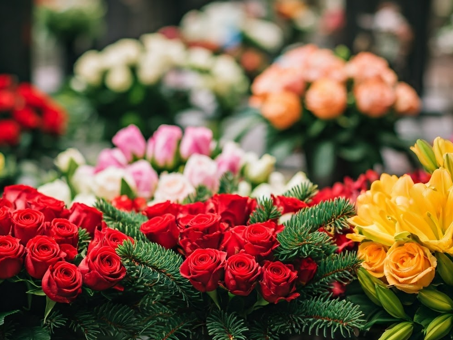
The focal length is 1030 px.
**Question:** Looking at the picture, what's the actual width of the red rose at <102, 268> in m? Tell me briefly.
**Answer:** Just about 0.05 metres.

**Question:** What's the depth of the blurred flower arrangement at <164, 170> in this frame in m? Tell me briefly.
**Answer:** Roughly 1.61 metres from the viewpoint.

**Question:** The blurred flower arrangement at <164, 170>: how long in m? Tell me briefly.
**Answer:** That's around 0.40 metres.

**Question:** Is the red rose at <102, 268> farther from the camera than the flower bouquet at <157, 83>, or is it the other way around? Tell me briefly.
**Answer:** The flower bouquet is further away.

